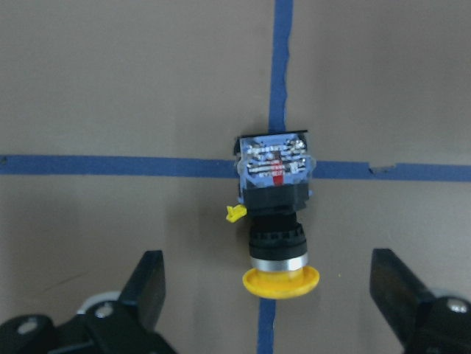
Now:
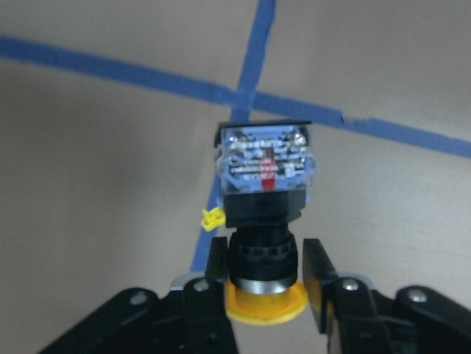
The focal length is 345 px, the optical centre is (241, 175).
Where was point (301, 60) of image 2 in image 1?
[319, 125]
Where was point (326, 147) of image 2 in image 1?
[361, 198]
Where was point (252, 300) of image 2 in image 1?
moved
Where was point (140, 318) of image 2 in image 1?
on the gripper
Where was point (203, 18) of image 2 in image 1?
[227, 109]
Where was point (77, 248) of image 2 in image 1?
hidden
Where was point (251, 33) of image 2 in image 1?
[270, 112]
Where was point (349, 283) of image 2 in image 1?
on the gripper
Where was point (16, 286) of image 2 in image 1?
out of view
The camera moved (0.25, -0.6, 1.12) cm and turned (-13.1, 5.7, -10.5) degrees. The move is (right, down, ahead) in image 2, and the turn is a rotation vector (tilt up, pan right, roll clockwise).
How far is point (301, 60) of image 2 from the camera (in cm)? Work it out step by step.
Match in image 1: (319, 125)
Lens distortion: small
Corrected for the turn = (319, 125) rotated by (13.1, -5.7, 10.5) degrees = (302, 55)
Parallax in y = 55 − 60 = -5 px, too small to triangulate
Depth ≈ 17.2 cm
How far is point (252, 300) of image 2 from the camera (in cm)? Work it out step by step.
Match in image 1: it moved, so can't triangulate
Depth ≈ 13.3 cm
